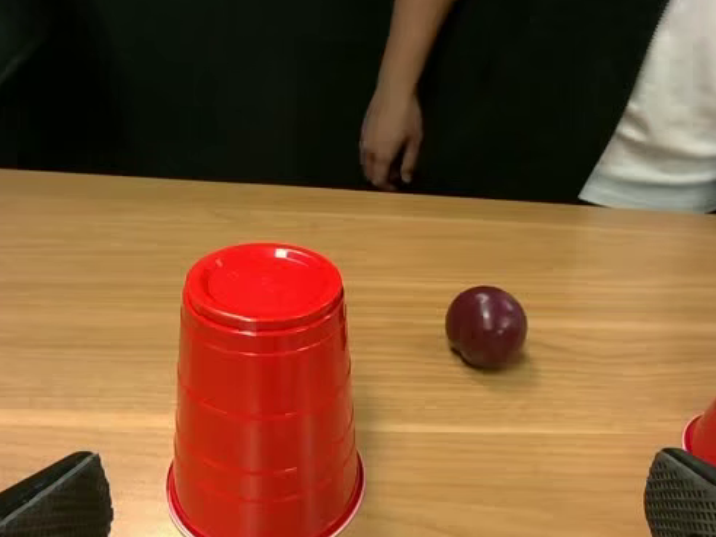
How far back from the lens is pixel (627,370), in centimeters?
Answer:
38
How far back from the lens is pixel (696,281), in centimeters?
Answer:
50
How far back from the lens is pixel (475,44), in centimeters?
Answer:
62
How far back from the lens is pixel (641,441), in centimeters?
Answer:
32
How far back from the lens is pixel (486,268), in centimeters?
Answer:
49
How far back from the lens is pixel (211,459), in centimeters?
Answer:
22
